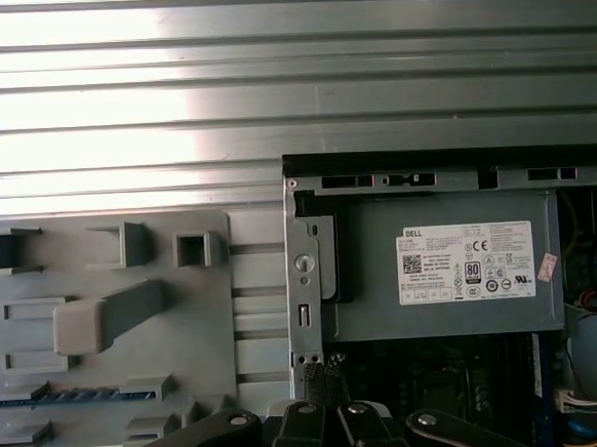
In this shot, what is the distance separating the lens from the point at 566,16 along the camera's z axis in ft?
1.293

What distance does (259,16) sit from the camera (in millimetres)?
387

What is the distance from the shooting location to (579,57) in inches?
15.47

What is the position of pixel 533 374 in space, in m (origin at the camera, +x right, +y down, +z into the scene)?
(0.203, 0.131, 0.348)

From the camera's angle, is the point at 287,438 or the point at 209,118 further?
the point at 209,118

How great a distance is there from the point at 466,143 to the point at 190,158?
0.860ft

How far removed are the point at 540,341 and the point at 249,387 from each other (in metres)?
0.257

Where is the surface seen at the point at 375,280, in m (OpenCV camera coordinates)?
(0.042, 0.031, 0.223)

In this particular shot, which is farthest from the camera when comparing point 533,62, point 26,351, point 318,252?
point 533,62

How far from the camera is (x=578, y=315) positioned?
37.5 centimetres

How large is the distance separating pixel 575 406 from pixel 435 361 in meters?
0.117

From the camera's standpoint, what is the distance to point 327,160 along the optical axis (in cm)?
21.1

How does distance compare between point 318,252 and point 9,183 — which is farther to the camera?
point 9,183

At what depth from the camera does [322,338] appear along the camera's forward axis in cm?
21.8

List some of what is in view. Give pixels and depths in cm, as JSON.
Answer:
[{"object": "thin blue strip", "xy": [79, 394], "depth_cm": 35.4}]

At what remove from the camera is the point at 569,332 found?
376 mm

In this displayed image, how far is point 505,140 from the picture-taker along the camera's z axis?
1.273 ft

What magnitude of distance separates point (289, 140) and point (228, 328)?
0.183 m
